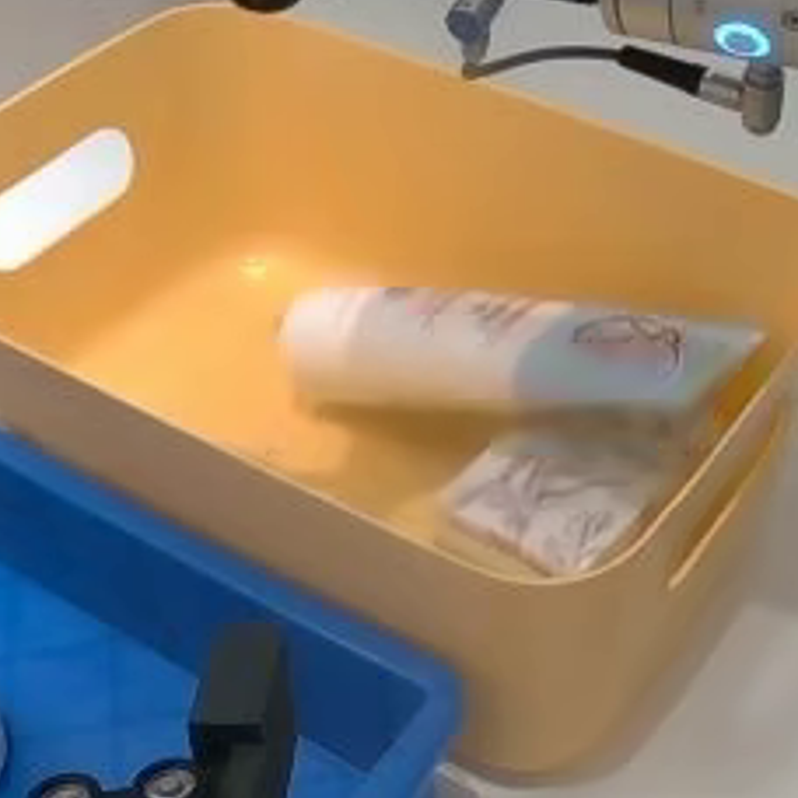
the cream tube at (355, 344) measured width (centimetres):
4.3
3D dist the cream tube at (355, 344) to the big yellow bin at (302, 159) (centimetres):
10.9
